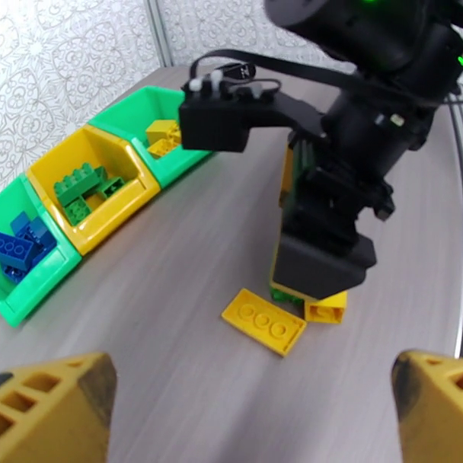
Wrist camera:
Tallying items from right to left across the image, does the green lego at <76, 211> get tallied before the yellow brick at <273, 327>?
No
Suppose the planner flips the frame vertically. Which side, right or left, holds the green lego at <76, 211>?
Left
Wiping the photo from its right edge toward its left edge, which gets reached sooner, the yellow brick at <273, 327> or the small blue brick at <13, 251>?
The yellow brick
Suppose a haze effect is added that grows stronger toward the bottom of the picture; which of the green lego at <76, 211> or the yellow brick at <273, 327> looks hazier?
The yellow brick
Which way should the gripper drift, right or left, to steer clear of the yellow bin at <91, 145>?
Right
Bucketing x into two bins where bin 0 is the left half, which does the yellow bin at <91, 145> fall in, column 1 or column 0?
Column 0
